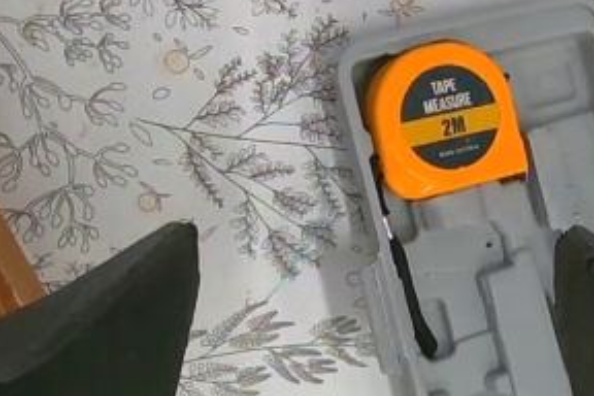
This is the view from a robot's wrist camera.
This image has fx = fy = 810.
> Quick check: is the tape measure narrow enough for fingers that open to 10 centimeters? Yes or no?
Yes
> Which direction must the tape measure be moved, horizontally, to be centred in the photograph?
Left
